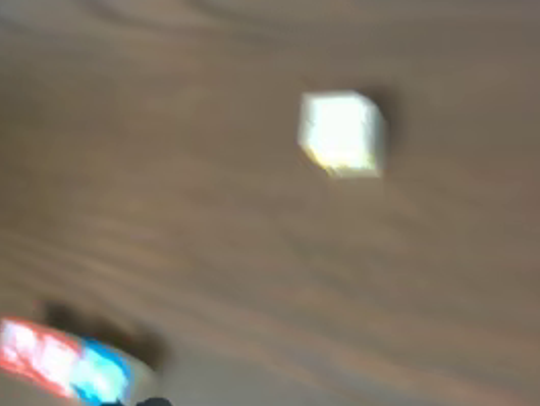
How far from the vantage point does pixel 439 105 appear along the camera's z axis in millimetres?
384

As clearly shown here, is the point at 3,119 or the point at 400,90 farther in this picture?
the point at 3,119

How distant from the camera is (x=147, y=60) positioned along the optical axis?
0.460 metres

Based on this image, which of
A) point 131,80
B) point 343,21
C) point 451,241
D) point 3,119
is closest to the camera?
point 451,241

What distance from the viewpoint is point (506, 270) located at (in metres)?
0.348

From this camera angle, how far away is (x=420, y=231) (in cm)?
36.6

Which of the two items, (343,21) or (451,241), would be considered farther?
(343,21)

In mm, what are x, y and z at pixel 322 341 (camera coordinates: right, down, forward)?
(26, 73, 362)

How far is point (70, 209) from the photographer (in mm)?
441

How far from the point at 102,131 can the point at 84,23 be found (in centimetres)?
9.9

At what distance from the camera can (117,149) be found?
1.454 ft

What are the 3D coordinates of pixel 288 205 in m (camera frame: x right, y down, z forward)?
(0.009, 0.001, 0.392)

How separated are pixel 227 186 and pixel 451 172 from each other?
0.124 meters

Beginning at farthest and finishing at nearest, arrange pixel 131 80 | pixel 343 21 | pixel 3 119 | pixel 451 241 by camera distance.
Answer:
pixel 3 119 → pixel 131 80 → pixel 343 21 → pixel 451 241

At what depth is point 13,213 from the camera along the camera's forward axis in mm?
457

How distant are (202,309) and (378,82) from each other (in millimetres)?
164

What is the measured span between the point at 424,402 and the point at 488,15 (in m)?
0.209

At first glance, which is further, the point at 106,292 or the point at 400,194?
the point at 106,292

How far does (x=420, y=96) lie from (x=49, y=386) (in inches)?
10.50

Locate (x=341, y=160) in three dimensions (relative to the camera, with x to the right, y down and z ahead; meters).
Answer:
(0.037, -0.023, 0.379)

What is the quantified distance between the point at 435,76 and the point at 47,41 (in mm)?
288

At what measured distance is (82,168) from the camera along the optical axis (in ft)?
1.473

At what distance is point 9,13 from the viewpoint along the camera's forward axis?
1.716 feet
